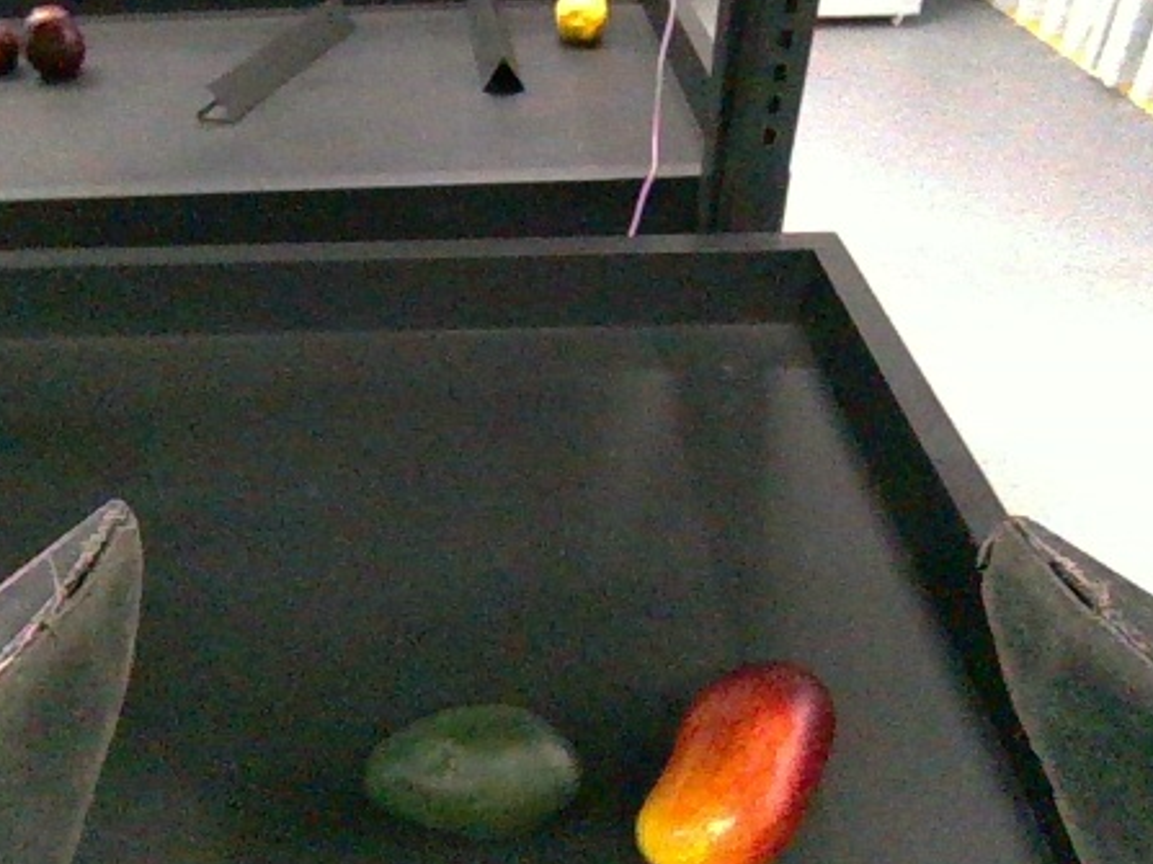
Reading the image from its left edge, does the green oval fruit at (473, 772) come later than the red-and-yellow fruit at (739, 772)?
A. no
B. yes
Answer: A. no
If my eyes are on the green oval fruit at (473, 772) and I'm where the camera is, should I glance right or left to spot the red-and-yellow fruit at (739, 772)?
A. left
B. right
Answer: B. right
